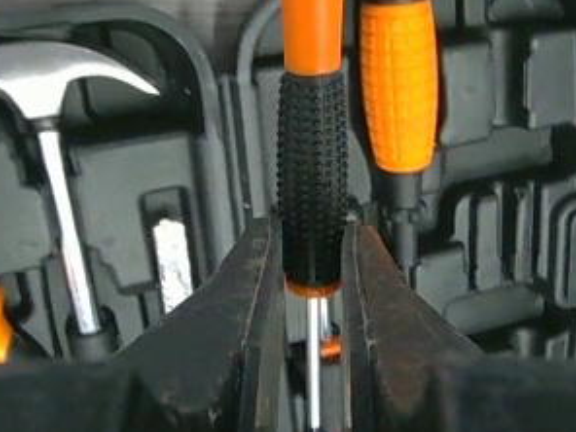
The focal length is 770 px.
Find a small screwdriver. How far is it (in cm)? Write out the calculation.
Location: (399, 61)
Edges: (368, 135), (434, 135)
Size in pixels = 434 - 368 = 66 px
Real size ≈ 2.4 cm
Depth = focal length · real size / size in pixels = 770 · 2.4 / 66 = 28.0 cm
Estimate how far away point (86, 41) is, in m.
0.238
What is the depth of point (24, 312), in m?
0.270
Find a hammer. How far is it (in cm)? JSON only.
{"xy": [28, 74], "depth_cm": 23.4}
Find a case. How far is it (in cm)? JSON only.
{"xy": [187, 152], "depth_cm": 25.5}
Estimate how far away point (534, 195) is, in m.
0.315
